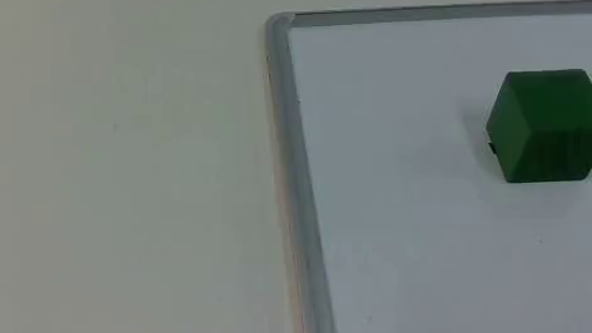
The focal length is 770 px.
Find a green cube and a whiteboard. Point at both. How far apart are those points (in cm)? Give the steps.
Green cube: at (540, 119), depth ≈ 44.5 cm
Whiteboard: at (446, 276), depth ≈ 44.1 cm
Difference in the image plane ≈ 10.5 cm
Depth difference = 44.5 - 44.1 = 0.4 cm
Distance = √(difference in the image plane² + depth difference²) = √(10.5² + 0.4²) = 10.5 cm
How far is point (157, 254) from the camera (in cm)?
45.5
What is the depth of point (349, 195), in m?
0.481
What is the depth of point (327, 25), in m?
0.591
